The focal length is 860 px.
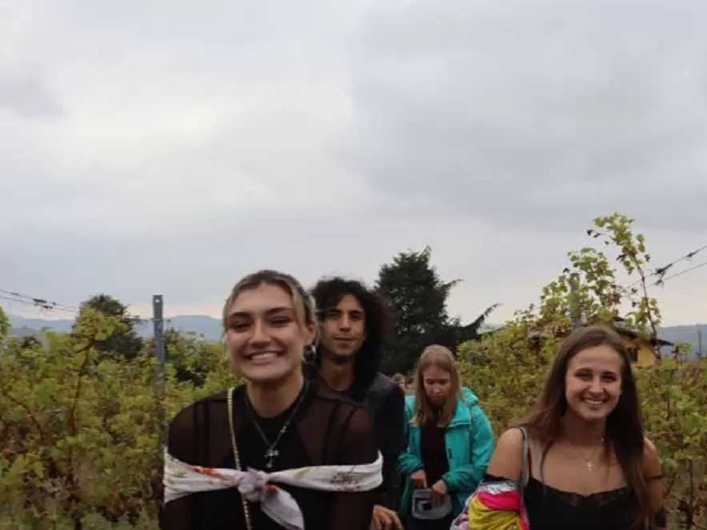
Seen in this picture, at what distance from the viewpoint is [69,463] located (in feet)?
15.2

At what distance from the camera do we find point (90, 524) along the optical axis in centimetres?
516

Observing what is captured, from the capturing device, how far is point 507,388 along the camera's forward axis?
803 cm

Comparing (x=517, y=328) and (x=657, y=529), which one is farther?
(x=517, y=328)

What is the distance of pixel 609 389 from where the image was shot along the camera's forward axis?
87.2 inches

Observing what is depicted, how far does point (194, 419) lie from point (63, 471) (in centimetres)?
321

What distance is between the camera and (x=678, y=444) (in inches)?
194

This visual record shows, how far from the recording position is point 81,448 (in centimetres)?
466

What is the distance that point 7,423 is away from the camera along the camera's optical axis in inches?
178

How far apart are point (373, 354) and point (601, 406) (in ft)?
3.85

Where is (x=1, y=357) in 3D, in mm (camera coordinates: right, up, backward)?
(-1796, -474, -4434)

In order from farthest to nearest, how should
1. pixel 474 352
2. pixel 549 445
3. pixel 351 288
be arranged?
pixel 474 352
pixel 351 288
pixel 549 445

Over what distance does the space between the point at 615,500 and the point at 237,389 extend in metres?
1.05

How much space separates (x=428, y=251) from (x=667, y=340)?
2933cm

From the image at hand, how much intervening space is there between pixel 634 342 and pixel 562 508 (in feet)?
10.1

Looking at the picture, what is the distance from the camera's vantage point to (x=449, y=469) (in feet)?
14.5

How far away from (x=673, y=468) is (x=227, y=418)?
151 inches

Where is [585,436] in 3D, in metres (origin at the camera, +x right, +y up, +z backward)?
(0.61, -0.45, -2.26)

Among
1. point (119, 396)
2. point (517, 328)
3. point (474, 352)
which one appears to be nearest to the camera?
point (119, 396)

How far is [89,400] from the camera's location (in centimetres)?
503

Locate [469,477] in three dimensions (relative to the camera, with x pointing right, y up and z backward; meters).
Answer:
(0.57, -1.05, -4.27)

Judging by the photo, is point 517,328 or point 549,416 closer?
point 549,416

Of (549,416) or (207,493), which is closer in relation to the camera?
(207,493)
